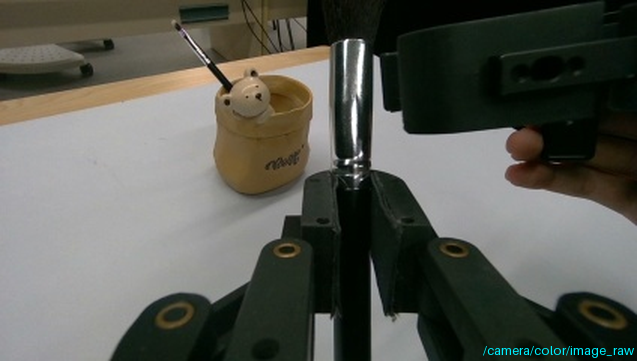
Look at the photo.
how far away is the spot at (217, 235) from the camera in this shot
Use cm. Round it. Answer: 25 centimeters
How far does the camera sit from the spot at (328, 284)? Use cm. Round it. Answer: 8 centimeters
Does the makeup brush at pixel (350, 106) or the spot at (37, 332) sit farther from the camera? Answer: The spot at (37, 332)
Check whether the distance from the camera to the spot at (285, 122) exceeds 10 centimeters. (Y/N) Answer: Y
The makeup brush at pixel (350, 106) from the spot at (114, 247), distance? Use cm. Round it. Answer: 22 centimeters
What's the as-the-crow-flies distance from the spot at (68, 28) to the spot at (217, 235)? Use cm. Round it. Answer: 134 centimeters
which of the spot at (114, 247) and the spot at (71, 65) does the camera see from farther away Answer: The spot at (71, 65)
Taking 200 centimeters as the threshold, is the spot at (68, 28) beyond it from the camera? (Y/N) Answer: N
